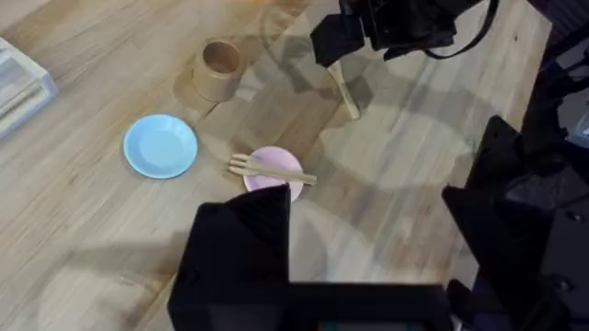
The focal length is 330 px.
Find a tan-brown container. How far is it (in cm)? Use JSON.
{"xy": [219, 62], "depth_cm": 43.0}
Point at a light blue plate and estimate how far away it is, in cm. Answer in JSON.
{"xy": [160, 143], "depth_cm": 39.5}
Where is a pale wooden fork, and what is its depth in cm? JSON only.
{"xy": [244, 165], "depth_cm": 40.7}
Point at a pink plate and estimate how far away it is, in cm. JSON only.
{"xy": [272, 155], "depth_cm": 43.4}
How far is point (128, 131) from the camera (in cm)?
37.9
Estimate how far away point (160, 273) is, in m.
0.357
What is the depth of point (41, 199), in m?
0.341
